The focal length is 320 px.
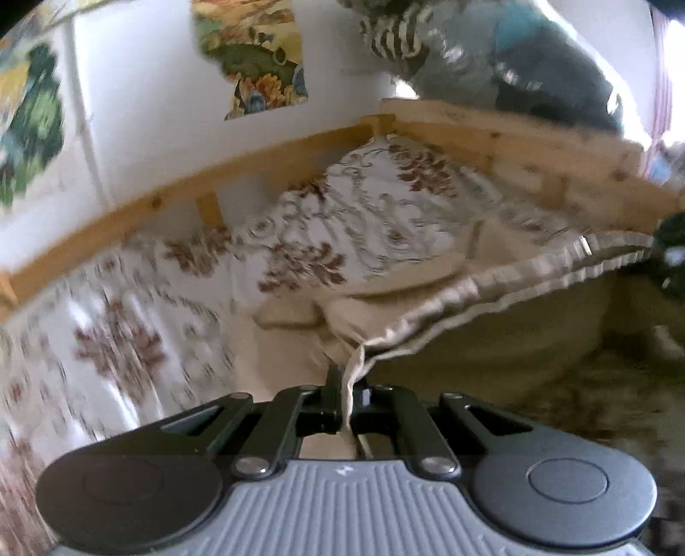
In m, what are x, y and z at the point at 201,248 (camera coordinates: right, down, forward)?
(-0.289, -0.098, 0.587)

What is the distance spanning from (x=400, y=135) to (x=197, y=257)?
572 mm

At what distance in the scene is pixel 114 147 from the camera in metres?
0.468

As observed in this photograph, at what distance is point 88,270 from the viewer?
42.2cm

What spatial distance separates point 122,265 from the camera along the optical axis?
466 mm

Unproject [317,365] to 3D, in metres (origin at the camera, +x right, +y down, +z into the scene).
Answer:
(-0.034, 0.084, 0.386)

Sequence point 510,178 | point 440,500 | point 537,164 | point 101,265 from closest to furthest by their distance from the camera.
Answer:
point 440,500, point 101,265, point 537,164, point 510,178

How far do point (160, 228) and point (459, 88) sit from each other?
70.3 cm

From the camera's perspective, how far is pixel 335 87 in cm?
73.9

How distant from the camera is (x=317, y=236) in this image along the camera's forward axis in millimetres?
585

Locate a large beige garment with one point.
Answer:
(471, 294)

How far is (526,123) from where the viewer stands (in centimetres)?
53.7

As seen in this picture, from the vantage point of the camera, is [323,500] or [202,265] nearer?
[323,500]

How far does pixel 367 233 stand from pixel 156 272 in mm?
407

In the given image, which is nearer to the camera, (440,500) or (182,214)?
(440,500)

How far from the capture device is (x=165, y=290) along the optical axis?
49.9cm

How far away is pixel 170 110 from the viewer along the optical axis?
0.515 m

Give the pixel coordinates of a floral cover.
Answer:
(299, 223)

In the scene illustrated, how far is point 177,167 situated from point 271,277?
13.83 inches
